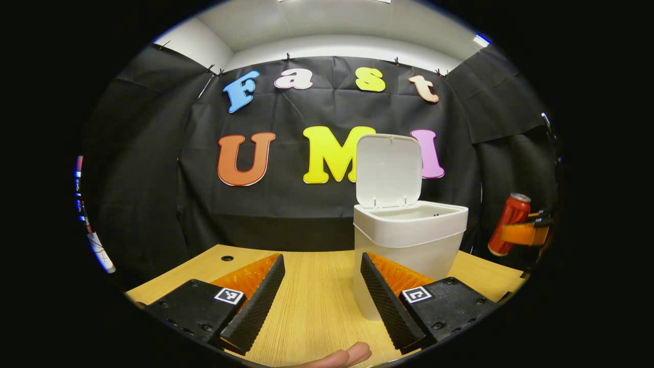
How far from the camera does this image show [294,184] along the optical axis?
2.162 feet

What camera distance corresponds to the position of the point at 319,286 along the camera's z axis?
0.363 m

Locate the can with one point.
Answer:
(508, 222)

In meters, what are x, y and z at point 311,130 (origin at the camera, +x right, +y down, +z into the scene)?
(-0.064, -0.292, 0.687)

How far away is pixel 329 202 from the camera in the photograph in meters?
0.664

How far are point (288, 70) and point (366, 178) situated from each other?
908 millimetres

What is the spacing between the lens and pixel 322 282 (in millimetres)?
382

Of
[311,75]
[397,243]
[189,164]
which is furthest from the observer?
[311,75]

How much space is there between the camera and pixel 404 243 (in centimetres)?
17.7

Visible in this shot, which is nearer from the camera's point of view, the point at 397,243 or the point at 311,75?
the point at 397,243

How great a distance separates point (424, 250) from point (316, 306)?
274mm

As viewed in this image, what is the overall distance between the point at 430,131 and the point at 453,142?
6.00 inches

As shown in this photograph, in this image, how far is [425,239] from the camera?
17.9cm

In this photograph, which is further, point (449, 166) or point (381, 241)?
point (449, 166)

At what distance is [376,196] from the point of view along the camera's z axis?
374 mm

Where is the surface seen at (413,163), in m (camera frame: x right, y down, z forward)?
(0.223, -0.069, 0.371)

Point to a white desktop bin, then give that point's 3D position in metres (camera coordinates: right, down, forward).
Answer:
(409, 240), at (0.105, 0.075, 0.177)

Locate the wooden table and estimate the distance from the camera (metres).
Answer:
(317, 301), 0.294 metres

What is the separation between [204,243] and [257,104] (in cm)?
81.9

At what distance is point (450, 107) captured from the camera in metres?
0.665
